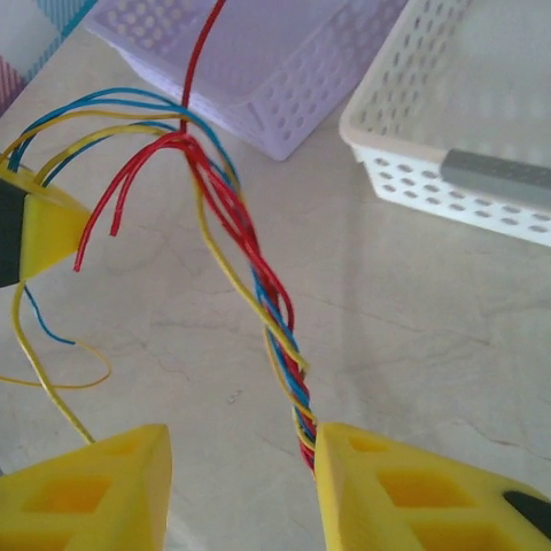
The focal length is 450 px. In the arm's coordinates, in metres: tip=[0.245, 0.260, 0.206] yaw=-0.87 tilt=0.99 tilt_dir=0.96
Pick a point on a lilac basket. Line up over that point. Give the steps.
Lilac basket: pixel (261, 46)
Spot straight below the gripper: (369, 487)
Offset right in the image: about -0.044 m
Offset up in the image: about 0.390 m
Image right, in the arm's axes = (cos(yaw), sin(yaw)) = (cos(-0.87), sin(-0.87)) = (0.645, -0.764)
Image up, in the arm's axes = (-sin(yaw), cos(yaw)) = (0.764, 0.645)
Move = offset right * image right + offset up * image up = -0.044 * (0.645, -0.764) + 0.390 * (0.764, 0.645) = (0.270, 0.285) m
New position = tip + move = (0.245, 0.260) + (0.270, 0.285) = (0.515, 0.545) m
Length of the move = sqrt(0.270^2 + 0.285^2) = 0.393 m
Lined up before moving (within 0.02 m)? 0.393 >= 0.02, so no
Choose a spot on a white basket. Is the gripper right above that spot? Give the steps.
White basket: pixel (494, 79)
Spot straight below the gripper: (369, 487)
Offset right in the image: about 0.126 m
Offset up in the image: about 0.258 m
Image right, in the arm's axes = (cos(yaw), sin(yaw)) = (cos(-0.87), sin(-0.87)) = (0.645, -0.764)
Image up, in the arm's axes = (-sin(yaw), cos(yaw)) = (0.764, 0.645)
Move = offset right * image right + offset up * image up = 0.126 * (0.645, -0.764) + 0.258 * (0.764, 0.645) = (0.278, 0.070) m
New position = tip + move = (0.245, 0.260) + (0.278, 0.070) = (0.523, 0.330) m
Length of the move = sqrt(0.278^2 + 0.070^2) = 0.287 m
Lined up (within 0.02 m)? 0.287 >= 0.02, so no
